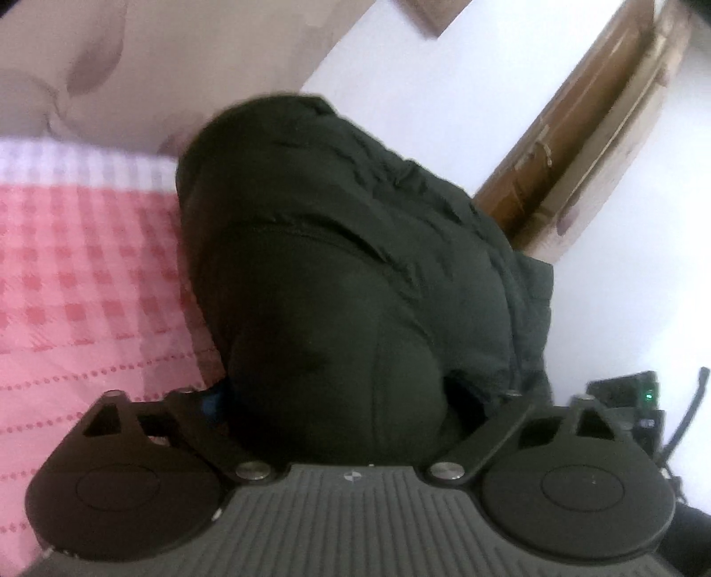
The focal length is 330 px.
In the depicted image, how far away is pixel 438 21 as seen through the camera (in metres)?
0.313

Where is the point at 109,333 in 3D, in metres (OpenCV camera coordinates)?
(-0.123, 0.021, 0.135)

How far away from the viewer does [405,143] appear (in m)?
0.488

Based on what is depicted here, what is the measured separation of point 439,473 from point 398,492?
0.41 inches

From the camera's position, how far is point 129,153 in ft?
0.806

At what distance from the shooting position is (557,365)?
128.0cm

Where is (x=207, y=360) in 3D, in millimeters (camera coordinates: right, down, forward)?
(-77, 37, 165)

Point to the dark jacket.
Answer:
(355,275)

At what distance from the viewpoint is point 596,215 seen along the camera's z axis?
111.4 cm

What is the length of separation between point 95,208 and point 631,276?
168.3cm

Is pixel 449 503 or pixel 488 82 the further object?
pixel 488 82

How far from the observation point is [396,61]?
353 millimetres

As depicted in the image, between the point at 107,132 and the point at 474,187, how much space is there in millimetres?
739

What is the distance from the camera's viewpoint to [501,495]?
48 mm

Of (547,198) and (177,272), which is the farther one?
(547,198)

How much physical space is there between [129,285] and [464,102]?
1.839 ft

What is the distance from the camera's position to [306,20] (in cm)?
23.8

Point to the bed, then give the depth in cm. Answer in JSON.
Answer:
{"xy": [80, 275], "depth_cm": 14.3}

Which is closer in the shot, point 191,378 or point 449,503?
point 449,503
